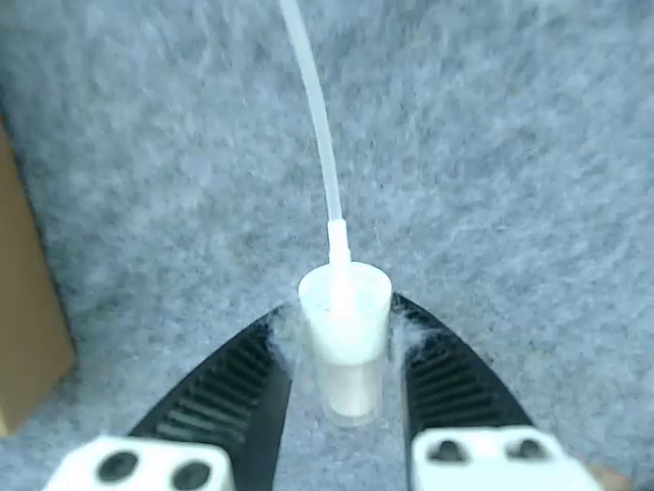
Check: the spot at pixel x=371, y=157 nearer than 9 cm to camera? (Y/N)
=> N
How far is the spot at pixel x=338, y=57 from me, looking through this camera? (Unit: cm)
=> 12.9 cm
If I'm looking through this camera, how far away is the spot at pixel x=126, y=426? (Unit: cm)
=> 19.2 cm
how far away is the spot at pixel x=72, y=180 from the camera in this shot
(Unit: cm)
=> 15.1 cm
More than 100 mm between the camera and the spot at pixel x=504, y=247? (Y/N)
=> Y
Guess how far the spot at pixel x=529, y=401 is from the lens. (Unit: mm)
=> 172 mm
